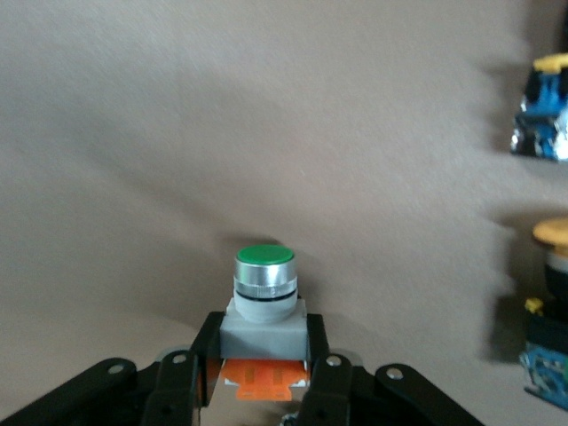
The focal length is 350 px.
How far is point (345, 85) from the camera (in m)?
0.147
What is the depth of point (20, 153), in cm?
15.8
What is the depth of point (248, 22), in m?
0.143
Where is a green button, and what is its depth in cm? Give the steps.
Pixel: (257, 255)
Opposite edges: (237, 255), (293, 255)
Size in pixels = 293 - 237 = 56 px
Physical size: about 2.4 cm
Distance = focal length * physical size / size in pixels = 350 * 2.4 / 56 = 15.0 cm
